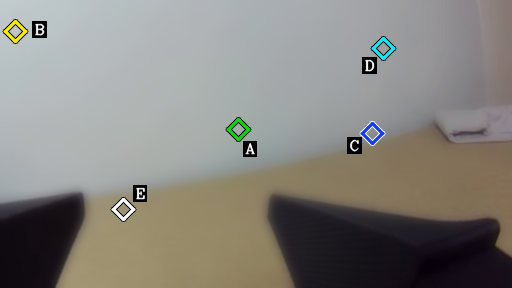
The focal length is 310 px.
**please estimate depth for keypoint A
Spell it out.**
sixty centimetres

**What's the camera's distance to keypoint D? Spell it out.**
seventy centimetres

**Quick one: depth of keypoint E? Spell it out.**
forty-seven centimetres

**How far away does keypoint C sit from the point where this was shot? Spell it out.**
seventy-three centimetres

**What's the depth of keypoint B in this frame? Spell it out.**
forty-one centimetres

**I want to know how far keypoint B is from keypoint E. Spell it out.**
thirty-eight centimetres

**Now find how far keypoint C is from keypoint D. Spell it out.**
twenty centimetres

